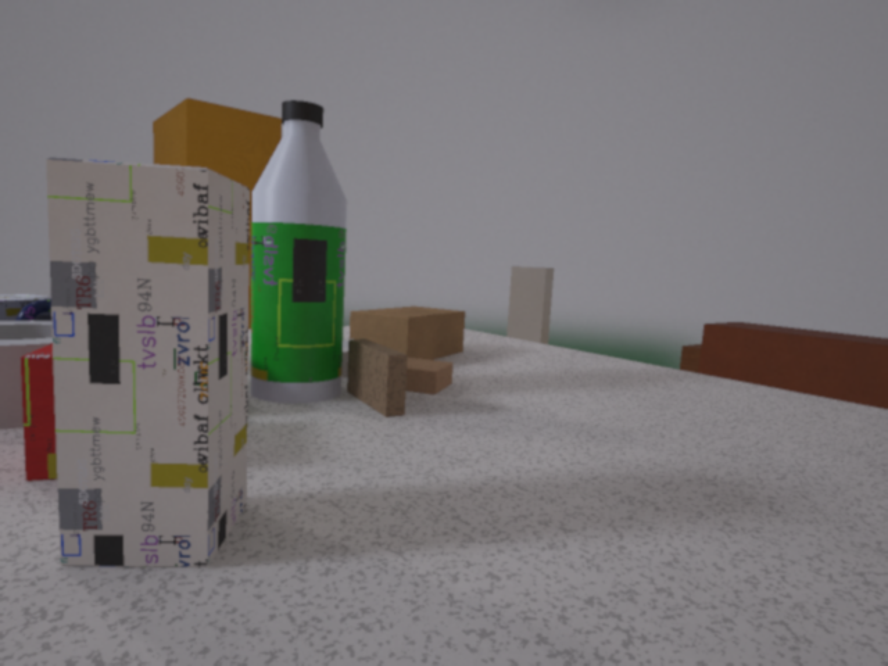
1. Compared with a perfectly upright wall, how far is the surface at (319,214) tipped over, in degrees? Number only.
0
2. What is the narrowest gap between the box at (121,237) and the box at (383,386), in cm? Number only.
14.9
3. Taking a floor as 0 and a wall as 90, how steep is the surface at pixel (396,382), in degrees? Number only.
90
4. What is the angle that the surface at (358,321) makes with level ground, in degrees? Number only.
90
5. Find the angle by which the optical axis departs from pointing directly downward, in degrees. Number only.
83
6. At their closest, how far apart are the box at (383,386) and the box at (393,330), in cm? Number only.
11.5
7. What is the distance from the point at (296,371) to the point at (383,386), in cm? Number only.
6.8
